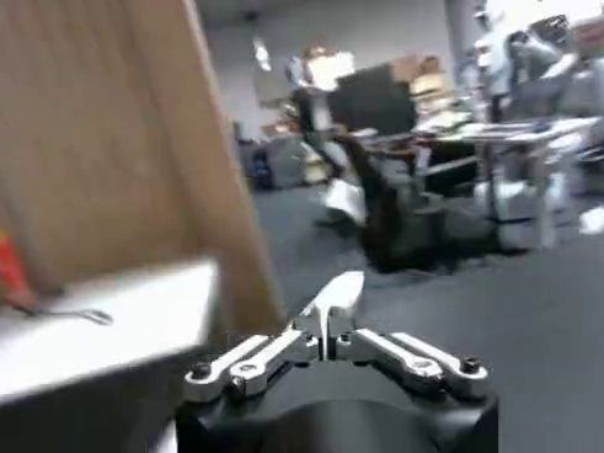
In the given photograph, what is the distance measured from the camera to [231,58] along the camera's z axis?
20.622 ft

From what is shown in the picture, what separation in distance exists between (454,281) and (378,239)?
1209mm

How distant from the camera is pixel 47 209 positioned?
4.332 ft

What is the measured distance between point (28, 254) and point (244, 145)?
548.7 centimetres

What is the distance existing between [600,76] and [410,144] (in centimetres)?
92.7

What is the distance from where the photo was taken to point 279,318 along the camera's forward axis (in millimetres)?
1176

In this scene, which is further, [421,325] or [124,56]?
[124,56]

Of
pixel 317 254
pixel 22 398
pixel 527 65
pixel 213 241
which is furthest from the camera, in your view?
pixel 317 254

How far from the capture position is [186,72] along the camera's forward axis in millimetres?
991

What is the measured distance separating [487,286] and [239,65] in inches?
251.76

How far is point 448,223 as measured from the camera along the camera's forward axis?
174.4cm

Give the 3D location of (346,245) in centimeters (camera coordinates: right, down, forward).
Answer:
(37.0, 15.8, 337.1)

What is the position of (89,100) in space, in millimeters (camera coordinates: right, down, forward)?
(-664, -394, 1263)

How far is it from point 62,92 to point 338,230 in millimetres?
2825

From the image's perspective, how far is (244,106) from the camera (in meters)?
6.48

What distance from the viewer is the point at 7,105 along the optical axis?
1.22 m

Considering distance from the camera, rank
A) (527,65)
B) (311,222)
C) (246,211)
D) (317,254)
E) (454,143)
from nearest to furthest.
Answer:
(246,211), (454,143), (527,65), (317,254), (311,222)

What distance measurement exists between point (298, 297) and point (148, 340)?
1981 millimetres

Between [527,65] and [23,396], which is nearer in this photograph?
[23,396]

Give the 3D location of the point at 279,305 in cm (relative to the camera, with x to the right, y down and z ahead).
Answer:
(-6.3, 22.8, 117.1)

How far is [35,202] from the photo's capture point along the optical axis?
1.31 meters

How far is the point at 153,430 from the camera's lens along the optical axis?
0.49 metres

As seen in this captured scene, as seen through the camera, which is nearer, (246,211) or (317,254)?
(246,211)
